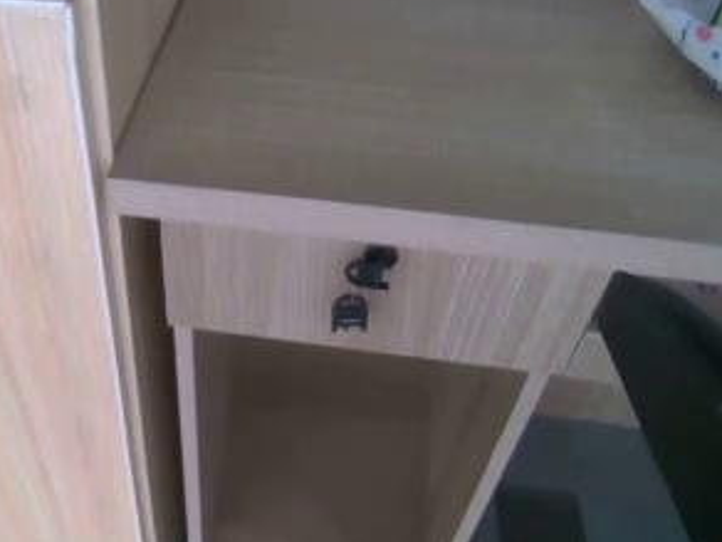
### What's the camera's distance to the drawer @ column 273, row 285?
I'd estimate 56.6 centimeters.

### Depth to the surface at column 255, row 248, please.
That's 54.2 centimeters.

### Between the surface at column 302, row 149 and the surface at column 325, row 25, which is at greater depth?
The surface at column 325, row 25 is farther.

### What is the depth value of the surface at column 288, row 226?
I'd say 51.0 centimeters.

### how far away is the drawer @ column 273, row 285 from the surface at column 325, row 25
approx 21.7 centimeters

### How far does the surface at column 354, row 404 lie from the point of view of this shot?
Close to 109.5 centimeters.

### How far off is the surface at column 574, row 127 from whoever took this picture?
Looks like 58.7 centimeters.

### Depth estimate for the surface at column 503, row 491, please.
114.3 centimeters, roughly.

